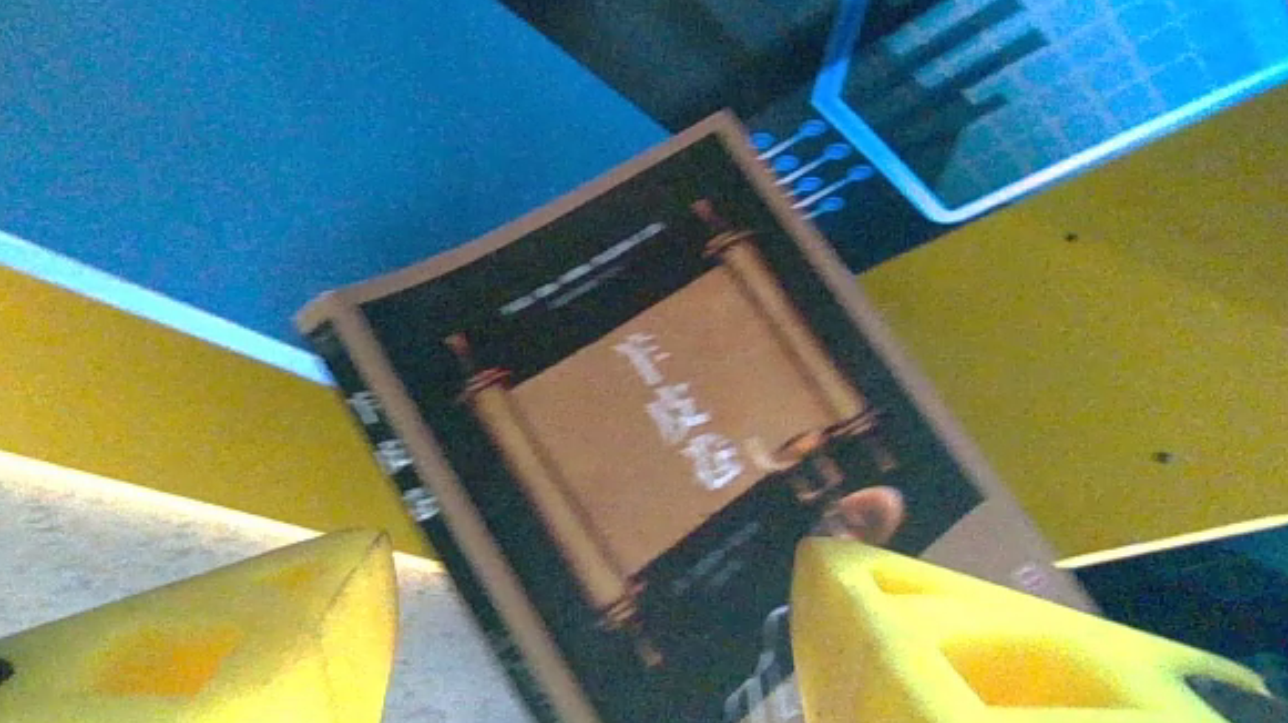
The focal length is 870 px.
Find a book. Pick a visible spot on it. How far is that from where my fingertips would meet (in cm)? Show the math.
Where the fingertips would meet: pixel (592, 582), depth ≈ 9.3 cm
Book: pixel (641, 389), depth ≈ 24.7 cm
Forward = object depth - fingertip depth = 24.7 - 9.3 = 15.4 cm
Right of the fingertips ≈ 1.6 cm
Down from the fingertips ≈ 0.1 cm
Straight-line distance = √(forward² + right² + down²) = √(15.4² + 1.6² + 0.1²) = 15.5 cm
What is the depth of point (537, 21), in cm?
60.7
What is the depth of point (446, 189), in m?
0.306
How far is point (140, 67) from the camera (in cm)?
23.4
